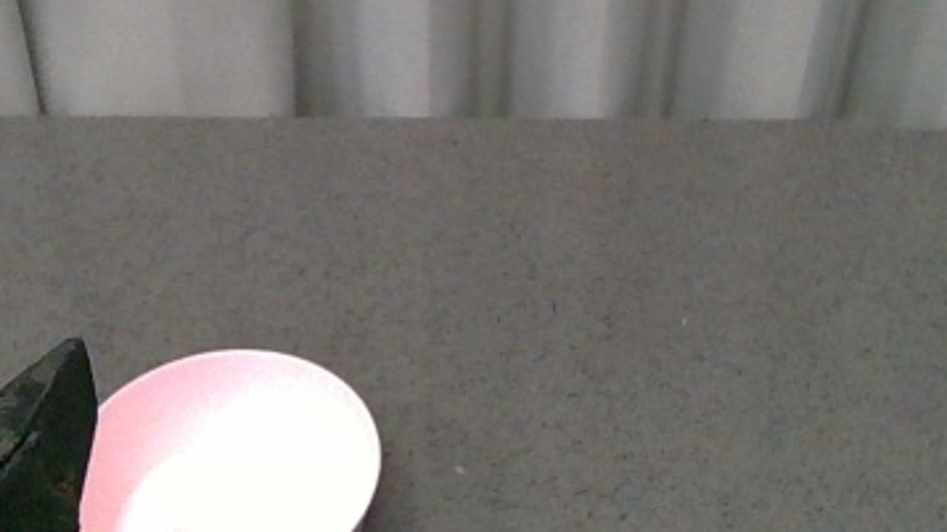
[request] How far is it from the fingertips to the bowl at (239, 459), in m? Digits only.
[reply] 0.388
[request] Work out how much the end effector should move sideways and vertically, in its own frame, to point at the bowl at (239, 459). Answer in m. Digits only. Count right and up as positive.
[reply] -0.087, -0.284
